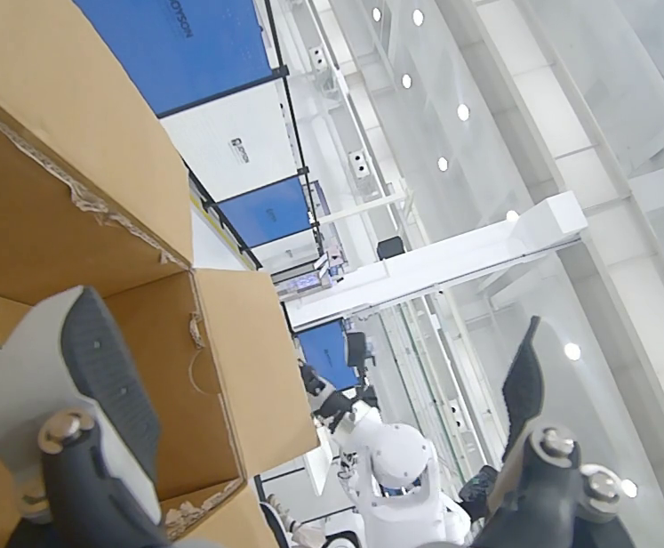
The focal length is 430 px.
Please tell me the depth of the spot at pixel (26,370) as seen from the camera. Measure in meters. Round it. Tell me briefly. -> The depth is 0.08 m.
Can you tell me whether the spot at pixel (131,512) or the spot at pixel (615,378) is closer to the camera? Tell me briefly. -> The spot at pixel (131,512) is nearer.
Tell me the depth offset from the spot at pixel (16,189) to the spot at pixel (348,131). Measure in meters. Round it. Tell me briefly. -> 7.18 m more distance.
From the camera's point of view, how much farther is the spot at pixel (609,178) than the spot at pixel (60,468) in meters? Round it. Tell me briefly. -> Looks like 4.73 m.
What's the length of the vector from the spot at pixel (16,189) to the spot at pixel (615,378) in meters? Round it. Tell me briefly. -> That's roughly 6.11 m.
